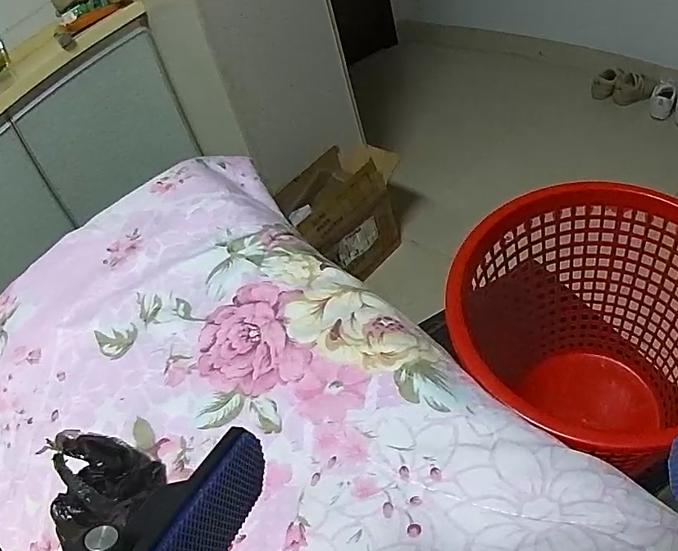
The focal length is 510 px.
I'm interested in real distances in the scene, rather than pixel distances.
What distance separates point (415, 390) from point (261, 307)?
0.120 meters

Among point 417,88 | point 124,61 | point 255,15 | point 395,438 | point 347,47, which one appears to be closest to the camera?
point 395,438

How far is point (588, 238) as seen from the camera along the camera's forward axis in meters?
0.355

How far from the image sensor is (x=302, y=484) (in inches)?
9.00

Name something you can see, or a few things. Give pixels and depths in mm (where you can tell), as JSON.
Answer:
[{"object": "cardboard box", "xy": [345, 213], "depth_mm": 1152}, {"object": "empty red mesh basket", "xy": [607, 316]}, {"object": "crumpled black wrapper", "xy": [95, 475], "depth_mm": 226}, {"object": "floral-covered table", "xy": [382, 488], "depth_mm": 213}]

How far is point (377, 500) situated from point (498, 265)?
201 mm

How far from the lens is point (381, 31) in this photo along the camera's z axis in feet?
7.603

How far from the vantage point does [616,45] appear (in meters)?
1.620

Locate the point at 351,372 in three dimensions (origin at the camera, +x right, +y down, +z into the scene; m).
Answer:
(0.006, 0.050, 0.261)

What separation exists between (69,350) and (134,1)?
0.994 metres

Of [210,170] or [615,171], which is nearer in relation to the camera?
[210,170]

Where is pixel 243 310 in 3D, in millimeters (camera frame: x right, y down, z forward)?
(-61, 21, 318)

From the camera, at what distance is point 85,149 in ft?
3.505

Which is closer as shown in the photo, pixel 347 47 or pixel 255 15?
pixel 255 15

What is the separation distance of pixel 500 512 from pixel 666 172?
1.427 metres

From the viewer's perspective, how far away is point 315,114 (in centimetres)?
117.4

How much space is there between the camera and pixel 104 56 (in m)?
1.005

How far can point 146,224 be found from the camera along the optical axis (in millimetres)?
434
